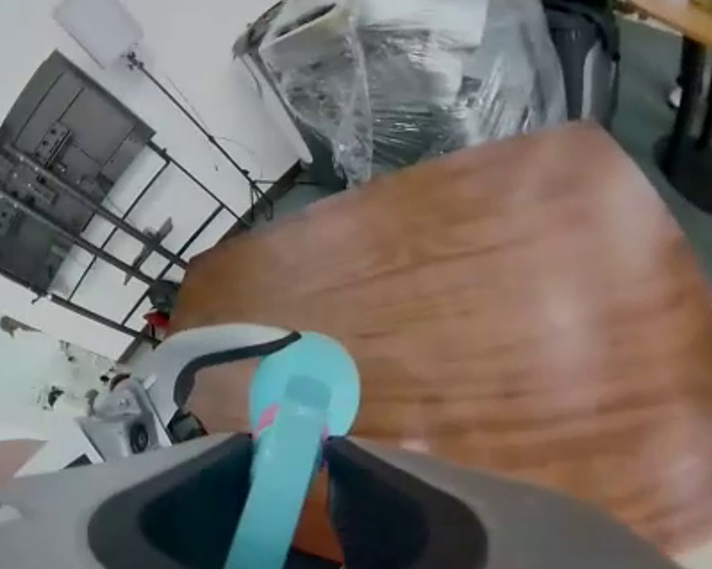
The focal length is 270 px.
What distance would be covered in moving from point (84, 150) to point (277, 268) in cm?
128.9

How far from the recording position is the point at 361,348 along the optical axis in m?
0.357

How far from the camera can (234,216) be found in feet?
5.355

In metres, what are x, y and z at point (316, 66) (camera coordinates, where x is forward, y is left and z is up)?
(0.478, 0.059, 0.453)

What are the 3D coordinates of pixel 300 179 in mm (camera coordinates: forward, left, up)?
(1828, 369, 752)

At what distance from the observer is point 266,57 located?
55.4cm

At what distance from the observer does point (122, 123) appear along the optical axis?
88.4 cm

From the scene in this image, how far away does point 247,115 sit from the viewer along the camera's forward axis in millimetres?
1376

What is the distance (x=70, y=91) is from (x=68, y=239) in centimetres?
73.2

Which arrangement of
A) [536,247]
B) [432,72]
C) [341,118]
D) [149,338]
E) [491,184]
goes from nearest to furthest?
[536,247] < [491,184] < [432,72] < [341,118] < [149,338]

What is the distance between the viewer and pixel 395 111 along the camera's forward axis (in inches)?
21.63

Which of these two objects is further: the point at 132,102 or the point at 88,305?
the point at 88,305

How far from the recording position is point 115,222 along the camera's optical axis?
38.53 inches

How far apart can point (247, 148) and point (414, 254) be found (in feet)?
5.037

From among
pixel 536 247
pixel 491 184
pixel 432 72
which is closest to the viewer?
pixel 536 247

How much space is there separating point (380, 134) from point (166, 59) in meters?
1.288

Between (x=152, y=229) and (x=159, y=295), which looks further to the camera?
(x=159, y=295)

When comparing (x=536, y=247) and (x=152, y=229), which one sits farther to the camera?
(x=152, y=229)

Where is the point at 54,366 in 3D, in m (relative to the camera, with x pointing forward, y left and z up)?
(1.356, 2.543, -0.701)

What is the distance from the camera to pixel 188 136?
120.0 centimetres

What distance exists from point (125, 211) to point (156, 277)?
46.8 centimetres

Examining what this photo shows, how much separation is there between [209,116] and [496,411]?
1.724m

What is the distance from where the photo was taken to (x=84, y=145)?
0.793 m
